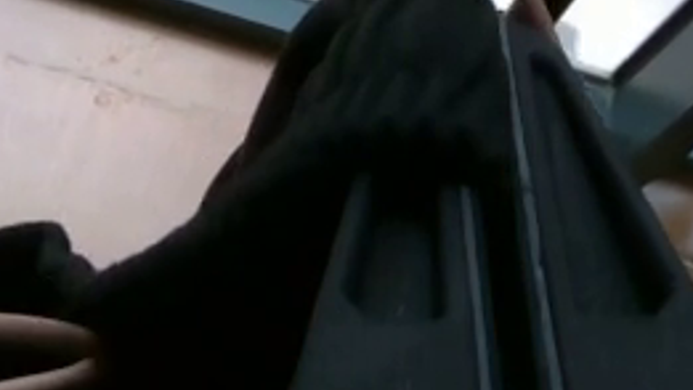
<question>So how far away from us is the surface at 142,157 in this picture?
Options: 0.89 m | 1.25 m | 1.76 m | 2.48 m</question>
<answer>1.25 m</answer>
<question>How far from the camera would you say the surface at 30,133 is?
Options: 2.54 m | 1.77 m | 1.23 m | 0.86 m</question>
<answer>1.23 m</answer>
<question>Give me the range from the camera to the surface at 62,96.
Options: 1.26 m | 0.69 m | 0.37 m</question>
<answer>1.26 m</answer>
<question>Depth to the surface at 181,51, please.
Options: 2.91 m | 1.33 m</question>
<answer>1.33 m</answer>
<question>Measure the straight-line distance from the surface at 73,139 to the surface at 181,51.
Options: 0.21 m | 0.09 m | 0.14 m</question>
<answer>0.21 m</answer>
